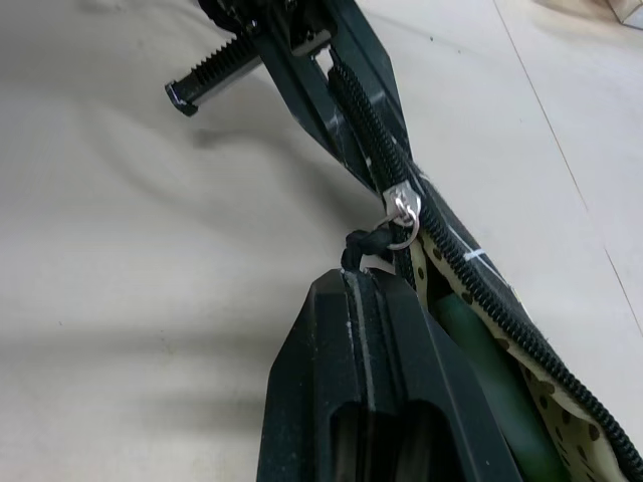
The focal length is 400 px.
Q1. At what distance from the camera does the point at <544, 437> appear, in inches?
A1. Its depth is about 3.9in.

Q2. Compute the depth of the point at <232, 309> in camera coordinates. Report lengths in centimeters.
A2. Its depth is about 16.0cm.

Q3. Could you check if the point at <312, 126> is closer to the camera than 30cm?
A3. yes

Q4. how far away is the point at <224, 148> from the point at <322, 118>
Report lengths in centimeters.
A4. Somewhere around 7.1cm.

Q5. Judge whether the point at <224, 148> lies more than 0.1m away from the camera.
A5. yes

